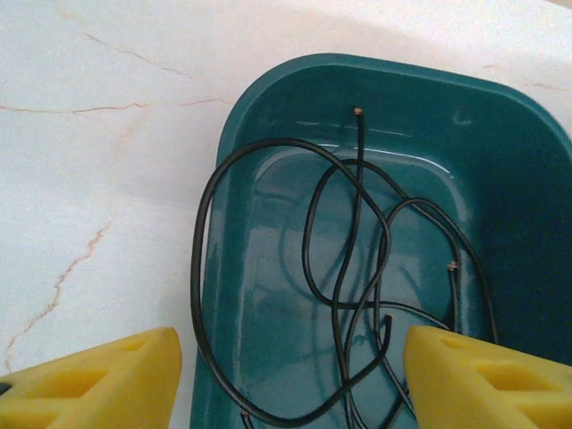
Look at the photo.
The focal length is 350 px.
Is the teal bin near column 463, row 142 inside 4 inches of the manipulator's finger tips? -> no
